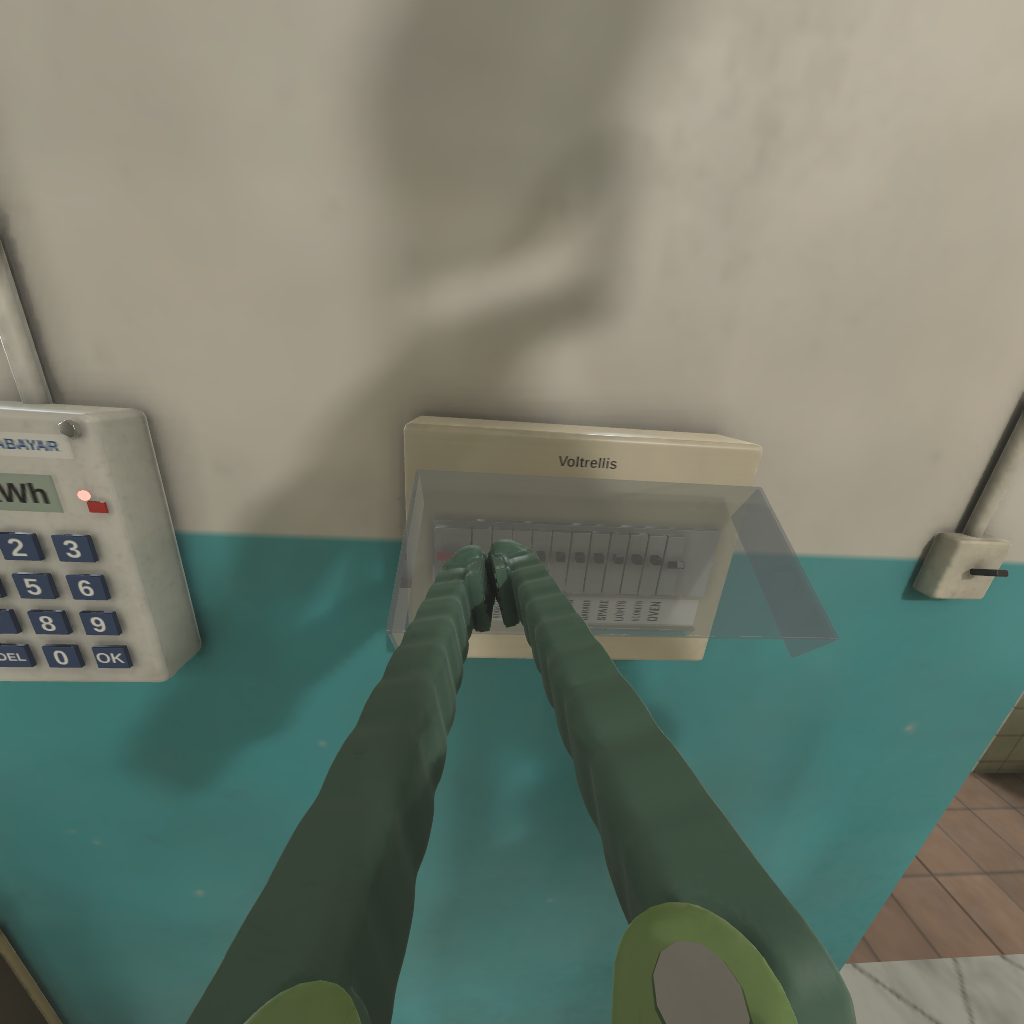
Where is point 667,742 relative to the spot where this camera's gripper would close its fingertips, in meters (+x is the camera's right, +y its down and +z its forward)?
(0.044, 0.007, -0.154)

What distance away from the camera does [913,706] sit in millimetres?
567

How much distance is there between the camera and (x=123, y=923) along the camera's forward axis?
62.4 cm

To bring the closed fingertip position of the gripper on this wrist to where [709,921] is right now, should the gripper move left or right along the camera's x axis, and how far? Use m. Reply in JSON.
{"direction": "right", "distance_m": 0.036}

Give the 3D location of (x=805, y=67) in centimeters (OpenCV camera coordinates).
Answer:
(24.0, -36.3, 31.0)

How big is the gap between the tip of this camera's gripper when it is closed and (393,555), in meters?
0.24

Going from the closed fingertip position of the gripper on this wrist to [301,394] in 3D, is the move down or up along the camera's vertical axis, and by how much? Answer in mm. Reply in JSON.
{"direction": "up", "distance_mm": 154}

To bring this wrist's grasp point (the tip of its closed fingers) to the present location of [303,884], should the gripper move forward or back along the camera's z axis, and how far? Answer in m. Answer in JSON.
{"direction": "back", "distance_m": 0.168}

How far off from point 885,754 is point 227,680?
0.97 metres

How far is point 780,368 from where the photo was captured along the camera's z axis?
0.39 meters

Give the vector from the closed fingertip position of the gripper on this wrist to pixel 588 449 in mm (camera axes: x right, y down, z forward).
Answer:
(79, -94, 100)

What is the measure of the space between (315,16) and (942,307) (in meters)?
0.61

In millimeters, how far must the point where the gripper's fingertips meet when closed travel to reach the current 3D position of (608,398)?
249

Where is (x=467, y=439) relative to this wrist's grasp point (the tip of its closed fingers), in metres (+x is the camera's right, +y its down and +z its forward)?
(-0.025, -0.101, 0.091)

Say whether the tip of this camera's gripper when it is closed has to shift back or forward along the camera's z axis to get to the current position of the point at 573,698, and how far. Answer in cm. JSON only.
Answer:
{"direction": "back", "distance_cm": 13.5}

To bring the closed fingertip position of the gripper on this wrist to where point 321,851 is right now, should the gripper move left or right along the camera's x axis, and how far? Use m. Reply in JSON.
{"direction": "left", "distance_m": 0.021}

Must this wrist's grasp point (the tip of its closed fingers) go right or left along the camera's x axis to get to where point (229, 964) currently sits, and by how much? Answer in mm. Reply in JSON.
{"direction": "left", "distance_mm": 27}

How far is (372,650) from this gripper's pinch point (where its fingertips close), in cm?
32.2

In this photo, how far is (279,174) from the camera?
0.31 m

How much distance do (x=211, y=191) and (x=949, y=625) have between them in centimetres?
96.5
